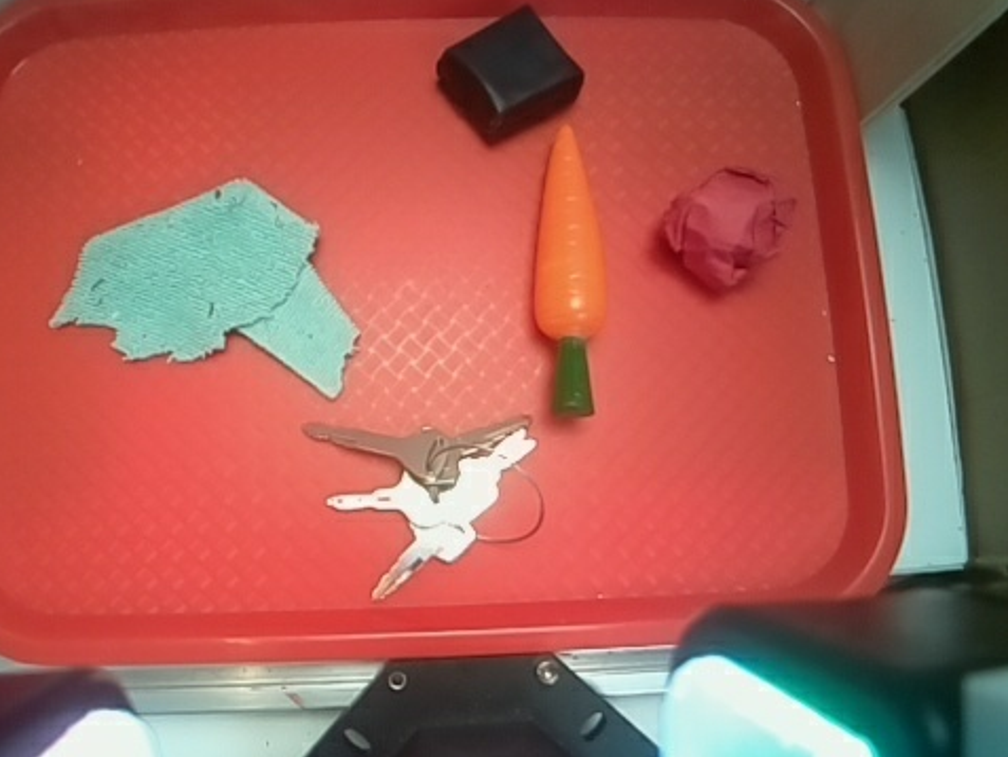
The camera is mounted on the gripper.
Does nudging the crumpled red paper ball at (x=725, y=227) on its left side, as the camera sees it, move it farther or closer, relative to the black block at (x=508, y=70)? Farther.
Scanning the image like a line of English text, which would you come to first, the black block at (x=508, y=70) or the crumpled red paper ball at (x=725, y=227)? The black block.
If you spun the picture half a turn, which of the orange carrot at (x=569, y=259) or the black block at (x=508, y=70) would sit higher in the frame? The orange carrot.
